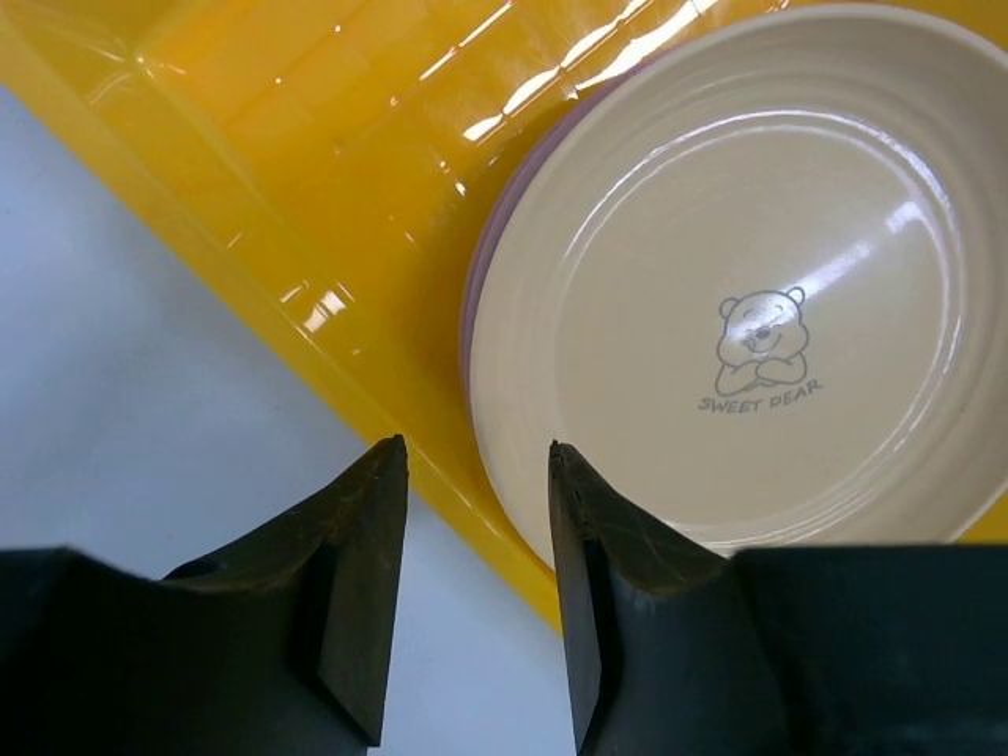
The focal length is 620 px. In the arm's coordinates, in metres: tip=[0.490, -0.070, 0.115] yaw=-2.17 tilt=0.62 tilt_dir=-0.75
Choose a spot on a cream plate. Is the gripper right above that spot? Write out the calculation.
Cream plate: pixel (744, 298)
Spot straight below the gripper: (475, 422)
Error right in the picture ≈ 0.084 m
Error up in the picture ≈ 0.032 m
Picture right, in the arm's axes = (cos(yaw), sin(yaw)) = (cos(-2.17), sin(-2.17)) = (-0.564, -0.826)
Picture up, in the arm's axes = (-sin(yaw), cos(yaw)) = (0.826, -0.564)
Move = error right × picture right + error up × picture up = 0.084 × (-0.564, -0.826) + 0.032 × (0.826, -0.564) = (-0.021, -0.087) m
Target = tip + move = (0.490, -0.070) + (-0.021, -0.087) = (0.469, -0.157) m
Distance to move = √((-0.021)² + (-0.087)²) = 0.089 m
Lined up (within 0.02 m)? 0.089 ≥ 0.02, so no
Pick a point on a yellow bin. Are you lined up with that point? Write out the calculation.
Yellow bin: pixel (320, 150)
Spot straight below the gripper: (475, 422)
Error right in the picture ≈ -0.047 m
Error up in the picture ≈ 0.078 m
Picture right, in the arm's axes = (cos(yaw), sin(yaw)) = (cos(-2.17), sin(-2.17)) = (-0.564, -0.826)
Picture up, in the arm's axes = (-sin(yaw), cos(yaw)) = (0.826, -0.564)
Move = error right × picture right + error up × picture up = -0.047 × (-0.564, -0.826) + 0.078 × (0.826, -0.564) = (0.091, -0.005) m
Target = tip + move = (0.490, -0.070) + (0.091, -0.005) = (0.581, -0.075) m
Distance to move = √(0.091² + (-0.005)²) = 0.091 m
Lined up (within 0.02 m)? 0.091 ≥ 0.02, so no
